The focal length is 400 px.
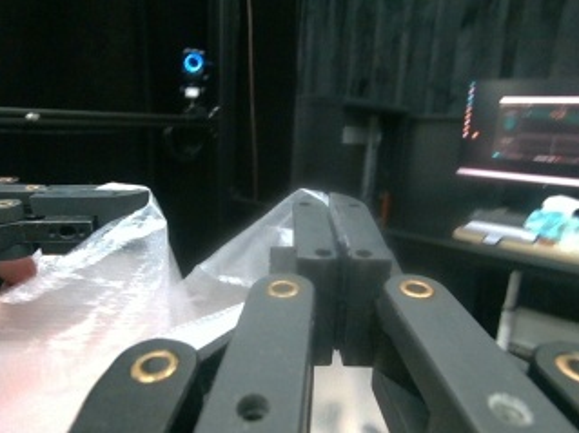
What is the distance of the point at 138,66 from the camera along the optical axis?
1.383 m

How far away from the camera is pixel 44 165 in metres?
1.167

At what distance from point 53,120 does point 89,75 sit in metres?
0.282

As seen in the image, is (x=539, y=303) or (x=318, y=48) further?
(x=318, y=48)

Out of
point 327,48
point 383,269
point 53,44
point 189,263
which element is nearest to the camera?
point 383,269

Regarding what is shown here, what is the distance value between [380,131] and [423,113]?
22.3cm

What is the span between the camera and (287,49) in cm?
135.9

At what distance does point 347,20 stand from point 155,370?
7.497 ft

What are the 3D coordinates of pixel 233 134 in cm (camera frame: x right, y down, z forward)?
(-21.3, -31.1, 150.6)

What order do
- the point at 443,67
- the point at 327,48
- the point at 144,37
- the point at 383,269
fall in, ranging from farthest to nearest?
the point at 327,48 → the point at 443,67 → the point at 144,37 → the point at 383,269

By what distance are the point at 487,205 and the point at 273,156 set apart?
99.1 cm

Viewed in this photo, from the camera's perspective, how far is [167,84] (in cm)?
142.5

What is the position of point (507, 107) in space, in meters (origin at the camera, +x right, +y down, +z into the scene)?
(0.770, -0.385, 1.374)

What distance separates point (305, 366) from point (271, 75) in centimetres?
146.1

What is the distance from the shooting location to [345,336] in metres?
0.081

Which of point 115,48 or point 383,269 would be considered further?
point 115,48

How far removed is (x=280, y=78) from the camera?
54.96 inches

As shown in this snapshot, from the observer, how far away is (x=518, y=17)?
164.2 centimetres

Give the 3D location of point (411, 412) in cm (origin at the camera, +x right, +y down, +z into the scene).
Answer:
(2.1, 3.4, 6.7)

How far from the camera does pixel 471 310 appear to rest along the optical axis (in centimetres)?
169.0

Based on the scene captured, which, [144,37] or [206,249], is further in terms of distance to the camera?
[206,249]

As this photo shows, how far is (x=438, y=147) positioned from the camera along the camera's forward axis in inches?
72.55

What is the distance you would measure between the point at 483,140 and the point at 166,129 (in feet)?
3.760
